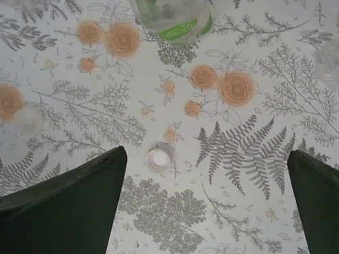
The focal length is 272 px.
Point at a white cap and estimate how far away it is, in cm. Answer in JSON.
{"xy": [158, 158], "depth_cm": 33.7}
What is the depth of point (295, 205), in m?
0.332
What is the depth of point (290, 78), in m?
0.314
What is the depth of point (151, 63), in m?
0.323
